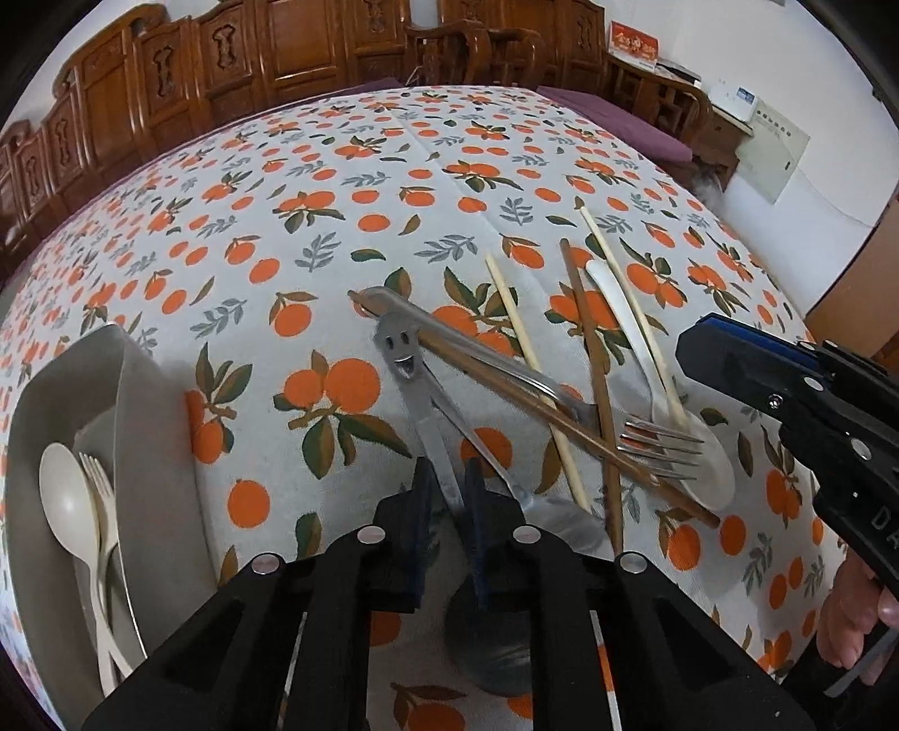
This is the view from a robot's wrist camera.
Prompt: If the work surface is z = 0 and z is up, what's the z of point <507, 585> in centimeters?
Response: Its height is 5.1 cm.

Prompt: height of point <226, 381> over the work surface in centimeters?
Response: Its height is 0.0 cm.

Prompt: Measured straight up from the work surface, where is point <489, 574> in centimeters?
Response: Its height is 4.8 cm.

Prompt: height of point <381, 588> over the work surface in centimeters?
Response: Its height is 5.1 cm.

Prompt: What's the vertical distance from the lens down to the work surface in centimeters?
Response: It's 13.1 cm up.

